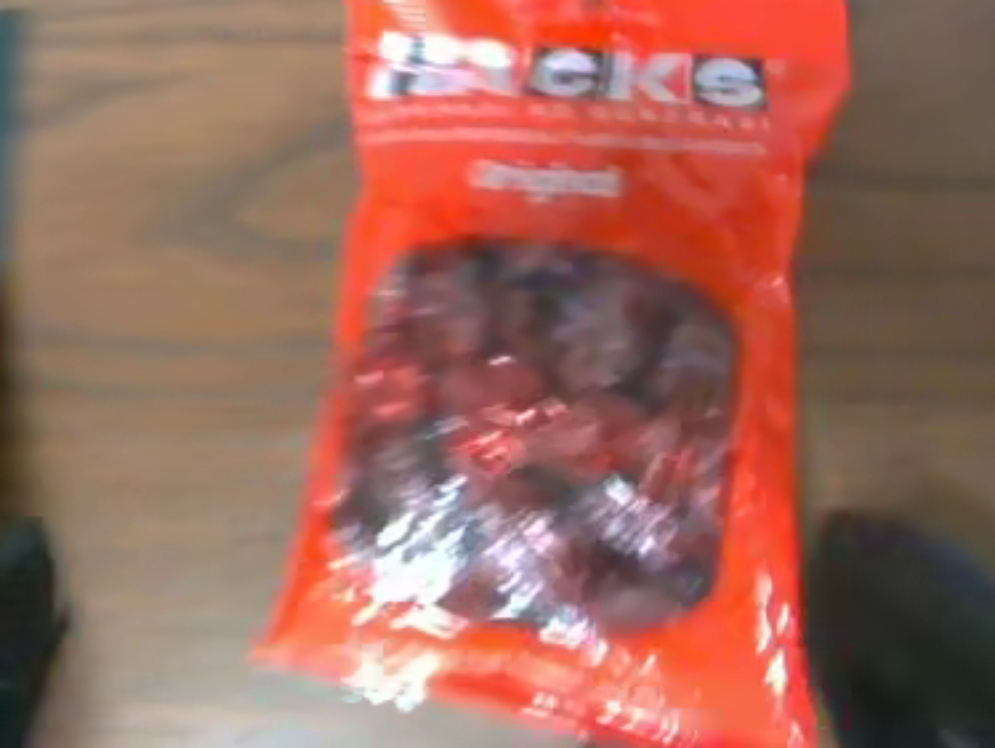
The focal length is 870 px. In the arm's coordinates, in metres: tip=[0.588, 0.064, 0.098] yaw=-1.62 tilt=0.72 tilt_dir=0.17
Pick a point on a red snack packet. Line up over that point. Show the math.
Red snack packet: pixel (573, 350)
Spot straight below the gripper: (492, 552)
Offset right in the picture ≈ 0.016 m
Offset up in the picture ≈ 0.039 m
Picture right, in the arm's axes = (cos(yaw), sin(yaw)) = (cos(-1.62), sin(-1.62)) = (-0.049, -0.999)
Picture up, in the arm's axes = (-sin(yaw), cos(yaw)) = (0.999, -0.049)
Move = offset right · picture right + offset up · picture up = 0.016 · (-0.049, -0.999) + 0.039 · (0.999, -0.049) = (0.038, -0.018) m
New position = tip + move = (0.588, 0.064) + (0.038, -0.018) = (0.626, 0.046) m
Length of the move = √(0.038² + (-0.018)²) = 0.042 m
Lined up already (within 0.02 m)? 0.042 ≥ 0.02, so no
